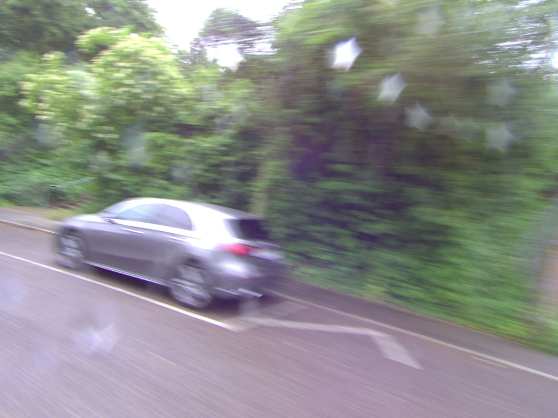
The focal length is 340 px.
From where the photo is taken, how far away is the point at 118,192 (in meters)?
10.8

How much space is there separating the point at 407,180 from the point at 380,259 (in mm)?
2274

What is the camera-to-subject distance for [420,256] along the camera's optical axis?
755 centimetres

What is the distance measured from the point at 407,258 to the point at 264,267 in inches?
135

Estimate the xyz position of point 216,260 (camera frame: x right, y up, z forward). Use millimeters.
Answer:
(-828, -670, 4653)

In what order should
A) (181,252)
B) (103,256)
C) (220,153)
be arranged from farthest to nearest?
(220,153) > (103,256) > (181,252)

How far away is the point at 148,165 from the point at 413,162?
7657 millimetres

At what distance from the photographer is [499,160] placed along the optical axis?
721 cm

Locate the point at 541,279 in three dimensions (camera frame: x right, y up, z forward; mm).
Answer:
(5093, -1310, 6331)

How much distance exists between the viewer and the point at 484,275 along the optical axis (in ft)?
21.6

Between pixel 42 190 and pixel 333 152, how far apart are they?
11.7 m

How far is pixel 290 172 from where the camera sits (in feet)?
29.4

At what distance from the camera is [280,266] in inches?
221

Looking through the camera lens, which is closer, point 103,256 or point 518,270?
point 103,256

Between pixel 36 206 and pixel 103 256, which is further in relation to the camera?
pixel 36 206

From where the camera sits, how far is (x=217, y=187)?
10.5m

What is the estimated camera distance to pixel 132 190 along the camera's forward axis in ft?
35.3

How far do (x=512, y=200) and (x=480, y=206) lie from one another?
1.61 meters

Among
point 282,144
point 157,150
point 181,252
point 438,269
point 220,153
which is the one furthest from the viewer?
point 157,150

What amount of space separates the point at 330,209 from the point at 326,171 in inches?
45.9

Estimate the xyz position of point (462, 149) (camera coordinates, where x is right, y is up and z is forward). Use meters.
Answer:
(3.49, 1.09, 6.34)

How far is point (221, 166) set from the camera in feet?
32.6

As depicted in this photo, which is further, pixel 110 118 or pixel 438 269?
pixel 110 118
